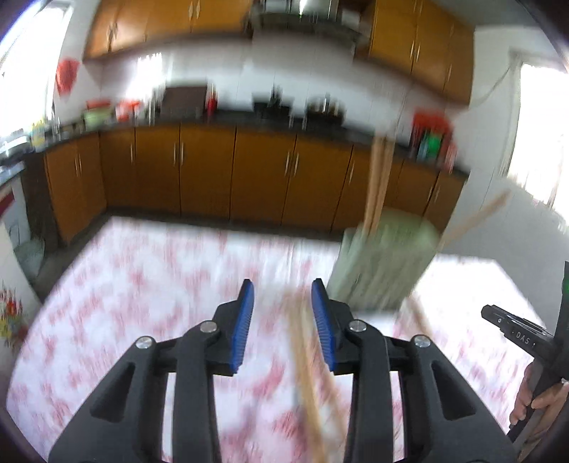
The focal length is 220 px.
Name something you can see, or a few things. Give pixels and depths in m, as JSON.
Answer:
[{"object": "chopsticks", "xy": [308, 370], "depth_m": 0.226}, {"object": "green holder", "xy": [382, 264], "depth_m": 0.244}, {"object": "tablecloth", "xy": [142, 303], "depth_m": 0.256}]

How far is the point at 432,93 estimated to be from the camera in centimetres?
140.1

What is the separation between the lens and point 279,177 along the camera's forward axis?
4.633 feet

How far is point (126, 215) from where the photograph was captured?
149.3 centimetres

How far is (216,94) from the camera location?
1550 mm

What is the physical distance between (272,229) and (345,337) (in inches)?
61.05

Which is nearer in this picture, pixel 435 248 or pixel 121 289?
pixel 435 248

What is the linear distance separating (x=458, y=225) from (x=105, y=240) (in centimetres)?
226.6

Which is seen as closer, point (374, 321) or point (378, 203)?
point (378, 203)

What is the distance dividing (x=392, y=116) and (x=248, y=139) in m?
1.413

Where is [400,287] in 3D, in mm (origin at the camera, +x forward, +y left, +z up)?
(275, -168, -79)

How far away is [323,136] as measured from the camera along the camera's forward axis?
1.277 meters

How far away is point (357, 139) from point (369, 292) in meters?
1.401

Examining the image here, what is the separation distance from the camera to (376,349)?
6.4cm

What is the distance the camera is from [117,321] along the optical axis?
0.710 feet

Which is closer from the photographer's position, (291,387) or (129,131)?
(291,387)

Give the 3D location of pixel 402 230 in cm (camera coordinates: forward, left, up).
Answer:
(28.7, -17.4, 0.2)

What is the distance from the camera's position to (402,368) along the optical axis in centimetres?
6.4
